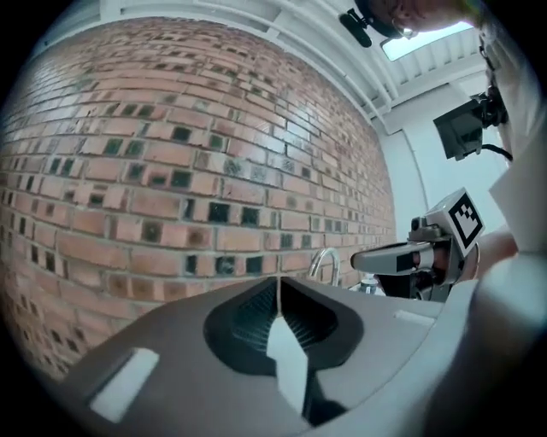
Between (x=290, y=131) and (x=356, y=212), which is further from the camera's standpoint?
(x=356, y=212)

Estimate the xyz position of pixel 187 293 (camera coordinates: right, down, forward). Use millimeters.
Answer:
(-192, 170, 228)

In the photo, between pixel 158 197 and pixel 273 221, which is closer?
pixel 158 197

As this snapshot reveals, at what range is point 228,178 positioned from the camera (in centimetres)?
30.5

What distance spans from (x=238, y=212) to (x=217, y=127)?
24.5 centimetres

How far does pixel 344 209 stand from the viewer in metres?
0.55

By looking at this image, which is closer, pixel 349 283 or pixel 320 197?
pixel 320 197

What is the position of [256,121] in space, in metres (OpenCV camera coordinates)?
(-0.058, -0.309, 0.364)

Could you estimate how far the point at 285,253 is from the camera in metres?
0.37

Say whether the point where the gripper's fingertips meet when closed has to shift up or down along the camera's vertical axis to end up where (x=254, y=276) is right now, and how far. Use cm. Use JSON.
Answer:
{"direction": "down", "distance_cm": 10.3}

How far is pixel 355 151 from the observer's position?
723 millimetres

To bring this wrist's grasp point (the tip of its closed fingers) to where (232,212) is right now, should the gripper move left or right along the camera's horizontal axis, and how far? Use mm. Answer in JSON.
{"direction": "left", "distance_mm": 111}

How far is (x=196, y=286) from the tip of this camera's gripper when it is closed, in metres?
0.25

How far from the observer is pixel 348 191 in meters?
0.59

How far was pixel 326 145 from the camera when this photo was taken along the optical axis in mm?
544

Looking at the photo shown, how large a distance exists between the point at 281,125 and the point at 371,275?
789 mm

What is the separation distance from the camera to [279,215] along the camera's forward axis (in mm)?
371

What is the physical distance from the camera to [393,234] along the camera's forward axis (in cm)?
102.1

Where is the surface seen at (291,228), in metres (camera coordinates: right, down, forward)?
(0.052, 0.037, 0.387)

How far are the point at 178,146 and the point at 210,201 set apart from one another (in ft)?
0.53

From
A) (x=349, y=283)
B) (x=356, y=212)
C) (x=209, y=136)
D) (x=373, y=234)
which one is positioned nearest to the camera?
(x=209, y=136)

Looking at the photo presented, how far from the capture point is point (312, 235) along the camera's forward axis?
0.43 metres

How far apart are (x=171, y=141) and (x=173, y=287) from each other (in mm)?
338

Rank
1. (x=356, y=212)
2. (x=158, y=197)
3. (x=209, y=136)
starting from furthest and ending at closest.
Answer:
(x=356, y=212) → (x=209, y=136) → (x=158, y=197)

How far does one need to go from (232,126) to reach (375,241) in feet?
3.26

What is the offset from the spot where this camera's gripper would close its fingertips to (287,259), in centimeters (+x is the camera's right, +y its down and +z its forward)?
(3.0, 7.6, 25.8)

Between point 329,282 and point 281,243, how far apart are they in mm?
282
